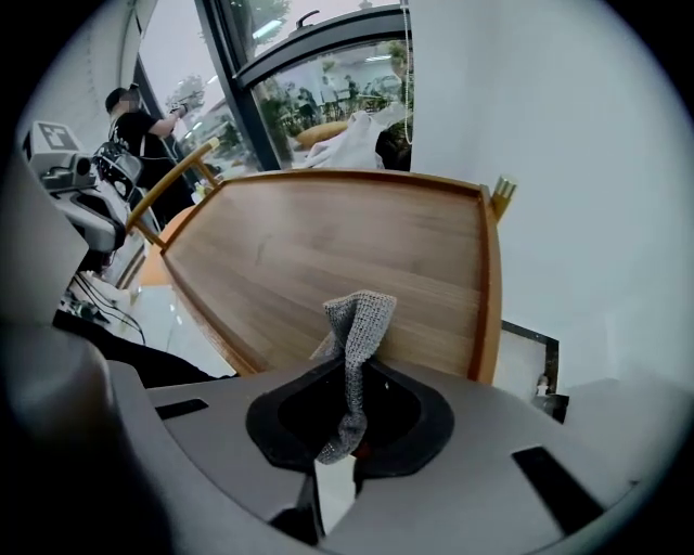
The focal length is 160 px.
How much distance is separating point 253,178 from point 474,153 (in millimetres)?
492

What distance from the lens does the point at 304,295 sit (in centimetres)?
14.7

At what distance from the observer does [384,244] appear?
0.160 m

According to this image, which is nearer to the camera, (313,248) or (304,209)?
(313,248)

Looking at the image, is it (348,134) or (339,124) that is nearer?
(348,134)

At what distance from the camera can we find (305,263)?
0.547 ft

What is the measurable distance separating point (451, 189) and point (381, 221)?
0.364 ft

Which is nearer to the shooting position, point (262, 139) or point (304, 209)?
point (304, 209)

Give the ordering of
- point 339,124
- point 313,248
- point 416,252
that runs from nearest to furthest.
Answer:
point 416,252 → point 313,248 → point 339,124

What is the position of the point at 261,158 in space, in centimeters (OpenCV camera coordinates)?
(-54.7, -69.5, 76.9)

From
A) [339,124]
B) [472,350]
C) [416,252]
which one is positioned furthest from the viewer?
[339,124]

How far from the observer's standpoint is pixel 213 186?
1.184 feet

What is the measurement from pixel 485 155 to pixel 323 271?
38.0 centimetres

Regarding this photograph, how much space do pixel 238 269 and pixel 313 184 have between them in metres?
0.179

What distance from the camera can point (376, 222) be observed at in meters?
0.177

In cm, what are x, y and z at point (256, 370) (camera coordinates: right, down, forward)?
(-8.4, 8.0, 11.6)

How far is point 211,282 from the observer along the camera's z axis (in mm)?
182

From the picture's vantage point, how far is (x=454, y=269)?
0.429 ft

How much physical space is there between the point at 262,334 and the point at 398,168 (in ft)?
1.977

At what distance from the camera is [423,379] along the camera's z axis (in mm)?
70

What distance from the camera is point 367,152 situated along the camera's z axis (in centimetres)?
35.5

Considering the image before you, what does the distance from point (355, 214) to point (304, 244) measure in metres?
0.071

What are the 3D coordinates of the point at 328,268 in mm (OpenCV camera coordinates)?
(-26, -8, 158)
